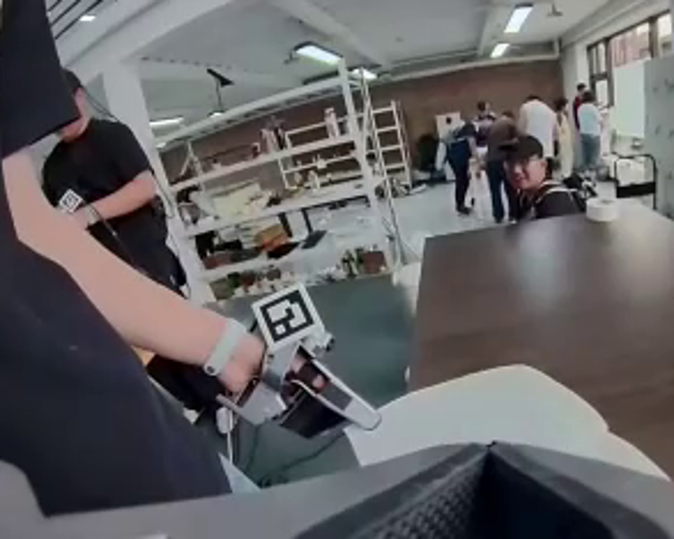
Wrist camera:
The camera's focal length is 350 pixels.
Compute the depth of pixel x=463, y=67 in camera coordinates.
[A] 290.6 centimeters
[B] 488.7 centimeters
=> B
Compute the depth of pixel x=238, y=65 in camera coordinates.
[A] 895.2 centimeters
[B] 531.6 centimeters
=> B
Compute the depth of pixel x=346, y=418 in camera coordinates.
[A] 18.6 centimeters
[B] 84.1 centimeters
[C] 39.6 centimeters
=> C
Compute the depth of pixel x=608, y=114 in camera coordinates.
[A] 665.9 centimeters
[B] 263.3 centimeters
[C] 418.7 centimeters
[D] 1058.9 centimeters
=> C
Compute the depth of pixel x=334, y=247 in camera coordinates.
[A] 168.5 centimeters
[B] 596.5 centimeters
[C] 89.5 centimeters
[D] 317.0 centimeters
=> D
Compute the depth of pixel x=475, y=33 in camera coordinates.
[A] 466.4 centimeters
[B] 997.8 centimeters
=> A
